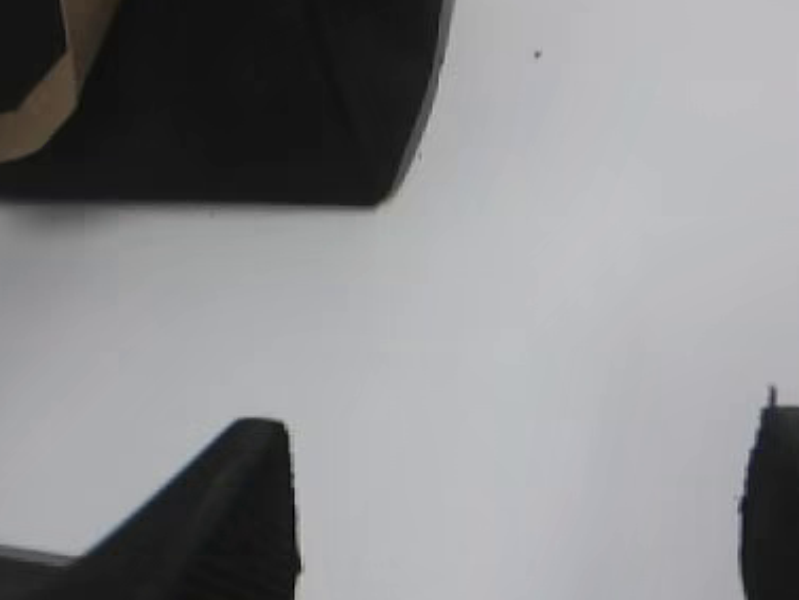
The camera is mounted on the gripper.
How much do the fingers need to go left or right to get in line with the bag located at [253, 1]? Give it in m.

0.084 meters to the left

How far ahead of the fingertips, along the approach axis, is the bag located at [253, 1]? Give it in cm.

around 25.7 centimeters

